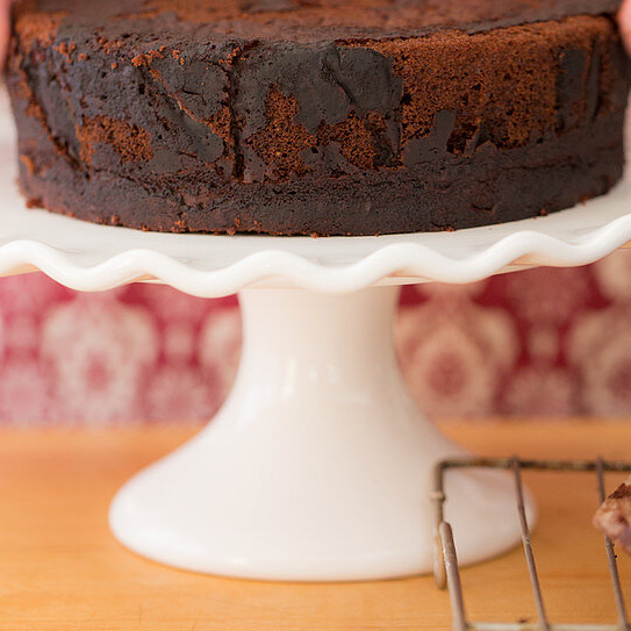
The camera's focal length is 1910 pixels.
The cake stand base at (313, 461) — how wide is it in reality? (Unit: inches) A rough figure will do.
The cake stand base at (313, 461) measures 5 inches across.
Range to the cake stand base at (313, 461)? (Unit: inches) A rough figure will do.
The estimated depth of the cake stand base at (313, 461) from the camera is 24 inches.
